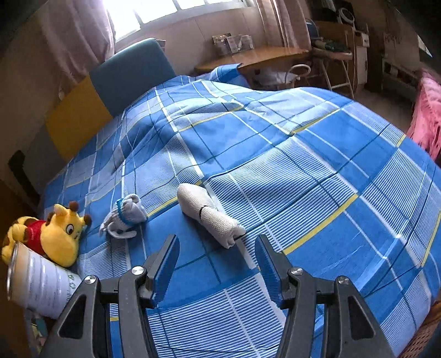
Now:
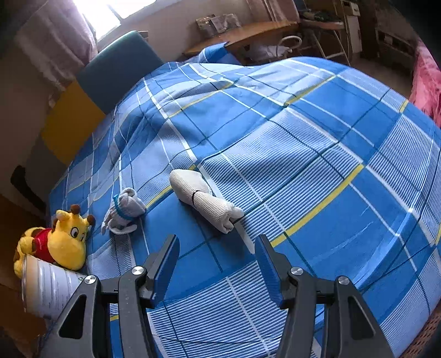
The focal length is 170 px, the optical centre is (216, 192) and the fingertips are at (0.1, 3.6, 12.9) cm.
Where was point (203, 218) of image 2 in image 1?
[207, 232]
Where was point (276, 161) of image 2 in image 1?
[279, 186]
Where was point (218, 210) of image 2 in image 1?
[225, 226]
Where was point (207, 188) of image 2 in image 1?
[213, 204]
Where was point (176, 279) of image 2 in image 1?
[173, 288]
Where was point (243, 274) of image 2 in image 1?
[241, 288]
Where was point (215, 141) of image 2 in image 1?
[222, 160]
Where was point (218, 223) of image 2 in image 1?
[222, 238]
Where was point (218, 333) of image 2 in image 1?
[212, 342]
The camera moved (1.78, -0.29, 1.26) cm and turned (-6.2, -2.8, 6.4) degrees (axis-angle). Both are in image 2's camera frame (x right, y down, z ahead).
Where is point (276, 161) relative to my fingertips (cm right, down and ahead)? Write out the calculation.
Match in image 1: (279, 186)
Lens distortion: small
Corrected for the turn = (279, 186) rotated by (6.2, 2.8, -6.4) degrees = (287, 159)
Parallax in x = 287 - 276 = 11 px
Pixels from centre = 287 - 216 = 71 px
Depth = (focal length · move right - pixels from centre · move ahead) / parallax = (170 · 1.78 - 71 · 1.26) / 11 = (302.6 - 89.46) / 11 = 213.14 / 11 = 19.4 cm
Right of the camera ≈ 7.3 cm
Down from the camera ≈ -3.7 cm
Offset = (right, down, depth) - fingertips = (7.3, -3.7, 19.4) - (0.1, 3.6, 12.9) = (7.2, -7.3, 6.5) cm
Would the fingertips close on that exact spot? no
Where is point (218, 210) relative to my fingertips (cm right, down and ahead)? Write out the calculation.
Match in image 1: (225, 226)
Lens distortion: small
Corrected for the turn = (225, 226) rotated by (6.2, 2.8, -6.4) degrees = (236, 206)
Parallax in x = 236 - 218 = 18 px
Pixels from centre = 236 - 216 = 20 px
Depth = (focal length · move right - pixels from centre · move ahead) / parallax = (170 · 1.78 - 20 · 1.26) / 18 = (302.6 - 25.2) / 18 = 277.4 / 18 = 15.4 cm
Right of the camera = (x - centre x) · depth / focal length = (218 - 216) · 15.4 / 170 = 0.2 cm
Down from the camera = (y - centre y) · depth / focal length = (210 - 192) · 15.4 / 170 = 1.6 cm
Offset = (right, down, depth) - fingertips = (0.2, 1.6, 15.4) - (0.1, 3.6, 12.9) = (0.1, -2.0, 2.5) cm
Would the fingertips close on that exact spot? no
